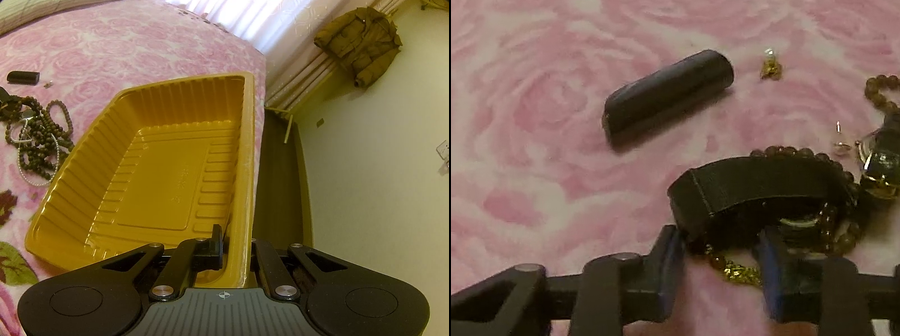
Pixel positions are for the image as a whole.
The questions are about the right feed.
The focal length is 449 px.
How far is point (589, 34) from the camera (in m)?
0.264
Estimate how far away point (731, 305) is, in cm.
15.2
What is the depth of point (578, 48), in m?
0.253
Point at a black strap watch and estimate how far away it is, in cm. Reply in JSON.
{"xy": [758, 190], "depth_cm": 16.0}
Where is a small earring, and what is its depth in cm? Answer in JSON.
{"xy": [770, 65], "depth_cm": 25.1}
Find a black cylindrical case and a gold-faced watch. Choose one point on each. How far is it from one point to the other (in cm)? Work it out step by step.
Black cylindrical case: at (668, 100), depth ≈ 20.9 cm
Gold-faced watch: at (884, 163), depth ≈ 16.1 cm
Offset in the image plane ≈ 9.0 cm
Depth offset = 20.9 - 16.1 = 4.8 cm
Distance = √(offset in the image plane² + depth offset²) = √(9.0² + 4.8²) = 10.2 cm
